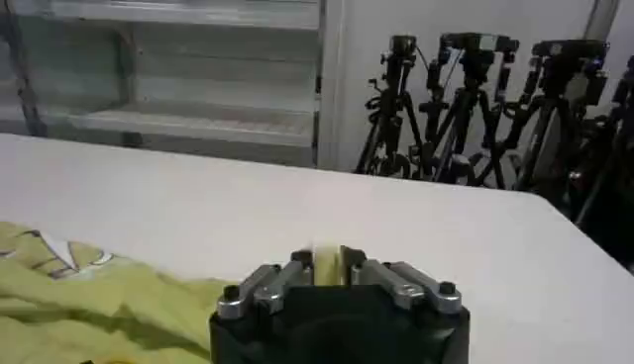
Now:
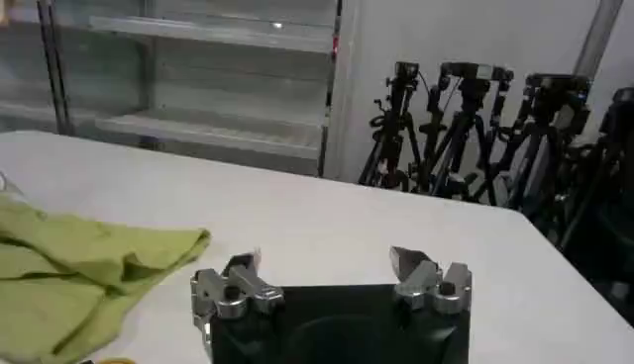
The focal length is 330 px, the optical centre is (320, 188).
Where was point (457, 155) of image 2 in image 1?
[460, 135]
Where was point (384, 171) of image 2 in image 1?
[383, 156]
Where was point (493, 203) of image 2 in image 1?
[501, 184]
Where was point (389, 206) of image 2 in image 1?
[391, 198]
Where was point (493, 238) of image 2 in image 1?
[514, 231]
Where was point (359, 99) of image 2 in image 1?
[352, 80]
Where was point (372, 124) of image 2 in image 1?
[368, 106]
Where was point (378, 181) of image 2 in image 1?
[377, 167]
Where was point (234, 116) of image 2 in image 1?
[221, 105]
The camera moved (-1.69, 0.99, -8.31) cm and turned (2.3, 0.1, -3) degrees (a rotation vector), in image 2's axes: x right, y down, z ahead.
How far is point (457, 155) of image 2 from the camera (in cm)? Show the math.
In image 1: (460, 135)
Lens distortion: small
Without the rotation = (460, 135) rotated by (-2.3, -0.1, 3) degrees = (461, 156)
Parallax in x = 461 - 457 = 4 px, too small to triangulate
Depth by eye: about 129.4 cm
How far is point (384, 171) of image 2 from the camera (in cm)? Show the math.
In image 1: (383, 156)
Lens distortion: small
Without the rotation = (383, 156) rotated by (-2.3, -0.1, 3) degrees = (383, 173)
Parallax in y = 173 - 171 = 2 px, too small to triangulate
Depth by eye: about 121.0 cm
